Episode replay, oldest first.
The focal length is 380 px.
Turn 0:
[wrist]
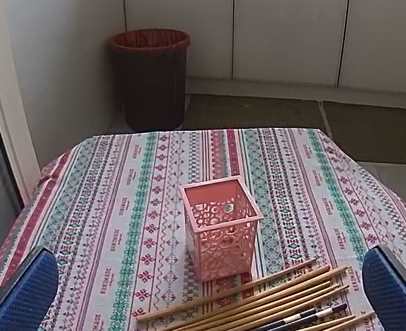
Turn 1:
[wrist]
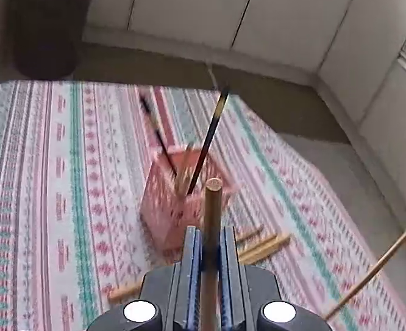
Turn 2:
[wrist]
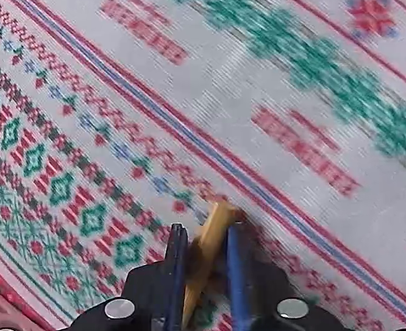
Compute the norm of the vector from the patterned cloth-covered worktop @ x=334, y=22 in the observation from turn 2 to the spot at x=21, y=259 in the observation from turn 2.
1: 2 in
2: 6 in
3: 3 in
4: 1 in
2
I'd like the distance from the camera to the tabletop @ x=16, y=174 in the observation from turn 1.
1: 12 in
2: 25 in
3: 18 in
3
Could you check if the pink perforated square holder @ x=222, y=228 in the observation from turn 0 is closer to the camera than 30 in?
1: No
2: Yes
2
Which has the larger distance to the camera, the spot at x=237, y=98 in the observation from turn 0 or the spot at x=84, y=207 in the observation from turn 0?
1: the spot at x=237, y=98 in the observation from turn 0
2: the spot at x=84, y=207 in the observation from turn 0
1
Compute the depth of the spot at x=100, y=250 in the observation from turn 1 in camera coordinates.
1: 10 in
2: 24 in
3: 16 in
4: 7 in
3
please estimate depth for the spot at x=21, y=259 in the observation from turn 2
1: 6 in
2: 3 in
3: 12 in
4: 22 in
1
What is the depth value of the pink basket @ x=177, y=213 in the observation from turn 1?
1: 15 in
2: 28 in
1
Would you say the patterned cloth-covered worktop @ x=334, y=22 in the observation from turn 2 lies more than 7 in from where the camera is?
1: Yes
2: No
2
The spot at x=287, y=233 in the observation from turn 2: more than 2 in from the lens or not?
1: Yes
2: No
1
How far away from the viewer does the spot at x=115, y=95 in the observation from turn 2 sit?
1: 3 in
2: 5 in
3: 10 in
2
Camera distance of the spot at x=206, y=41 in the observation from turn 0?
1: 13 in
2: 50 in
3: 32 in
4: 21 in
2
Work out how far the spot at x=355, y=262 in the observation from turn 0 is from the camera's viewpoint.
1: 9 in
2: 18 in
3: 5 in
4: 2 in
2
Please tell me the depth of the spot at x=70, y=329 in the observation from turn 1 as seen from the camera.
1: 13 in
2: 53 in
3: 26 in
1
